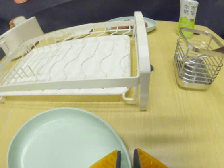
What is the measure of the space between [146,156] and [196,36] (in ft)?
1.674

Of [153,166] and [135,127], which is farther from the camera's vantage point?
[135,127]

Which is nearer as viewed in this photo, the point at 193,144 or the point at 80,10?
the point at 193,144

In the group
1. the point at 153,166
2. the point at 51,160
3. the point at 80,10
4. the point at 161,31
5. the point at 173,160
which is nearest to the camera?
the point at 153,166

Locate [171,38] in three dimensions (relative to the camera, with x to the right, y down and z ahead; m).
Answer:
(0.191, -0.185, 0.383)

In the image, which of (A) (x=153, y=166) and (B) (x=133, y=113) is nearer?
(A) (x=153, y=166)

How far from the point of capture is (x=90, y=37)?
408mm

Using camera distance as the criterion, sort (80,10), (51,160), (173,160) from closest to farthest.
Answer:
1. (173,160)
2. (51,160)
3. (80,10)

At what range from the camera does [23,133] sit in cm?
16.6

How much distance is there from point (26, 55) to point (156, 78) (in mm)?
466

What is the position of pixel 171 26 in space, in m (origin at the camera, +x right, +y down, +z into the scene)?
(0.248, -0.306, 0.481)

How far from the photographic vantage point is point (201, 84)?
0.196 metres

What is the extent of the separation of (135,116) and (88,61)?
0.199 meters

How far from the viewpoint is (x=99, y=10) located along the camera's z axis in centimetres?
61.0

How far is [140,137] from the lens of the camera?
0.521 feet

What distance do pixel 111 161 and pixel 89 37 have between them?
0.418 metres

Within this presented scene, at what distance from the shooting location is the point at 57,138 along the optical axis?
17.0 centimetres

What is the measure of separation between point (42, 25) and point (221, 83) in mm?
954

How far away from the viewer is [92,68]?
0.290 metres

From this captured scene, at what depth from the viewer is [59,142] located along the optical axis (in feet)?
0.544

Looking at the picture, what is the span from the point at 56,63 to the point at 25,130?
0.224 m

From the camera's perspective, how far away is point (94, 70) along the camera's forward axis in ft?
0.920

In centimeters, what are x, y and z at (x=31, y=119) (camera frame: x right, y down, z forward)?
(-13.6, 6.1, 17.9)
